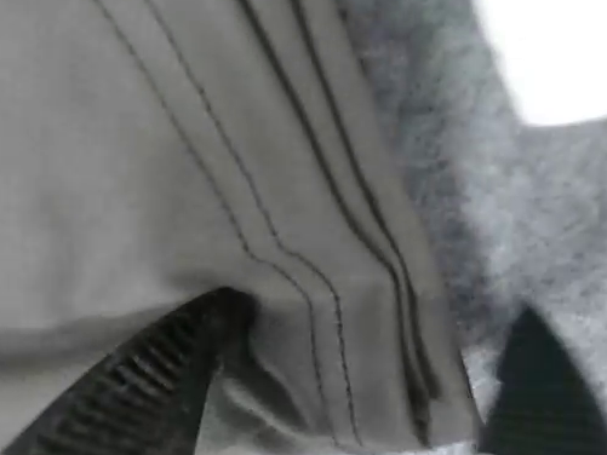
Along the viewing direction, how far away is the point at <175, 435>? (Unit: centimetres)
9.0 centimetres
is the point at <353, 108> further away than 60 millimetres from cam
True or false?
true
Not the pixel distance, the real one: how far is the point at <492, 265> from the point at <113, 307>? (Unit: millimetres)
80 millimetres
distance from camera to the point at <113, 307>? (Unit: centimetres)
11.9 centimetres
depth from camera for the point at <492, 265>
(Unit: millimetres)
111 millimetres
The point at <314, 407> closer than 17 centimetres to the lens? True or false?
true
